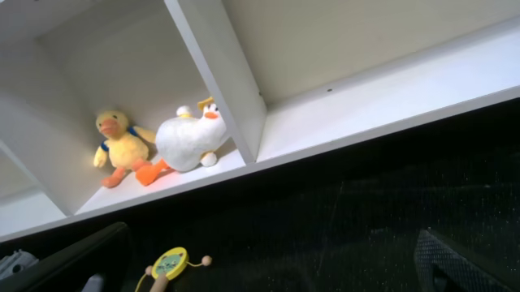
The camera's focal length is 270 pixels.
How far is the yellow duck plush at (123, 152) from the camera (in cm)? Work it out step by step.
Actual size: about 11.0 cm
Edge pixels: (122, 179), (126, 116)
Size in pixels = sqrt((126 - 122)^2 + (179 - 116)^2) = 63 px
Distance = focal length * actual size / size in pixels = 270 * 11.0 / 63 = 47.1 cm
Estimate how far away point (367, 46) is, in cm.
42.2
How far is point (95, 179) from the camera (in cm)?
46.0
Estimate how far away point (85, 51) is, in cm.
44.1
